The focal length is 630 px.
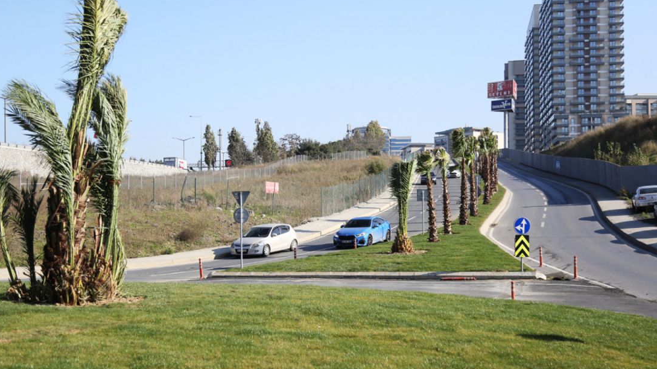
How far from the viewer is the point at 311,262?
2560cm

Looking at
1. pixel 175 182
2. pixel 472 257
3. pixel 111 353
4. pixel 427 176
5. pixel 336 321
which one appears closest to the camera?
pixel 111 353

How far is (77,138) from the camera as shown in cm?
1096

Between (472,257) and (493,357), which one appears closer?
(493,357)

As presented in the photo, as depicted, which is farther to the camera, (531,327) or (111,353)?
(531,327)

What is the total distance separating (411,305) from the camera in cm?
1183

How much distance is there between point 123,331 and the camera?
8.06m

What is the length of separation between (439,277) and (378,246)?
11.2 metres

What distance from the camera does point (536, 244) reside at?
3191 centimetres

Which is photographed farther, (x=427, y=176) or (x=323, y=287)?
(x=427, y=176)

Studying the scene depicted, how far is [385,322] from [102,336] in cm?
420

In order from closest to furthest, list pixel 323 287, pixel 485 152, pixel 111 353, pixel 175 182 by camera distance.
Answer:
pixel 111 353
pixel 323 287
pixel 175 182
pixel 485 152

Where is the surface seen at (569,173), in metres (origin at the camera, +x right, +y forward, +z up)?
(29.88, 79.05, 1.30)

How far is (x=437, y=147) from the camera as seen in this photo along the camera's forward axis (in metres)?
33.8

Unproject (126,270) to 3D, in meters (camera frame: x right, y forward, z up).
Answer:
(-8.93, 27.82, -3.80)

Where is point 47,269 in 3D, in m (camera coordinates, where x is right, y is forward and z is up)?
(-4.63, 10.37, -1.41)

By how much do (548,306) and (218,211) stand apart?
109ft

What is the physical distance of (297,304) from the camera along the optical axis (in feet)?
36.4

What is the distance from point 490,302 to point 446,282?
7.27m

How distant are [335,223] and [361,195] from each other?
17280 millimetres

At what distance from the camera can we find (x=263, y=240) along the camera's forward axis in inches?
1257

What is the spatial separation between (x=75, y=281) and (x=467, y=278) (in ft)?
46.1

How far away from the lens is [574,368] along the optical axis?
761cm
